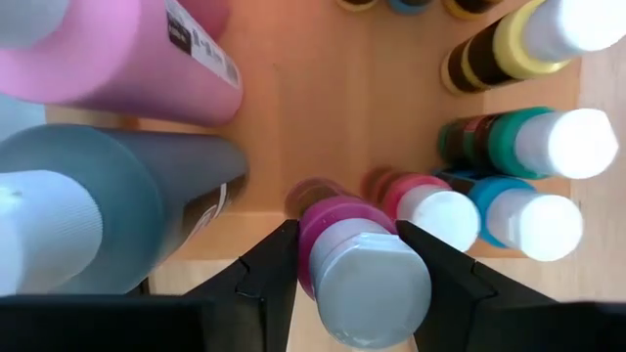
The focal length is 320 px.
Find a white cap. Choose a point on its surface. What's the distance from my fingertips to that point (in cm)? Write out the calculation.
Where the fingertips would meet: at (345, 234), depth ≈ 11.0 cm
White cap: at (51, 219), depth ≈ 6.4 cm
Forward = object depth - fingertip depth = 6.4 - 11.0 = -4.6 cm
Right of the fingertips ≈ -6.4 cm
Down from the fingertips ≈ -1.1 cm
Total distance = √(forward² + right² + down²) = √((-4.6)² + (-6.4)² + (-1.1)²) = 8.0 cm
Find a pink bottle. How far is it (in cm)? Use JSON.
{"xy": [115, 55], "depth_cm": 7.7}
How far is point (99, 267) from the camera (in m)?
0.080
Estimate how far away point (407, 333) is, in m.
0.074
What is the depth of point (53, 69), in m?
0.074
